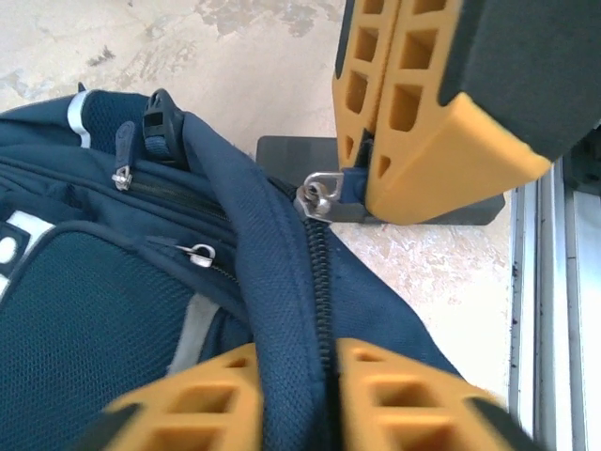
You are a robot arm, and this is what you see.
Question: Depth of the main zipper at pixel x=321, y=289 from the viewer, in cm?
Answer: around 8.7 cm

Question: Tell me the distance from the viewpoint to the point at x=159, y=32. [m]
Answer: around 0.419 m

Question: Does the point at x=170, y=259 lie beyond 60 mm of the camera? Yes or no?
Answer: yes

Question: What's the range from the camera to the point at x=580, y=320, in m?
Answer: around 0.263 m

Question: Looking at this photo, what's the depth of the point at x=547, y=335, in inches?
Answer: around 10.2 in

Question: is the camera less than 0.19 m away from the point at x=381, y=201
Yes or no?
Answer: yes

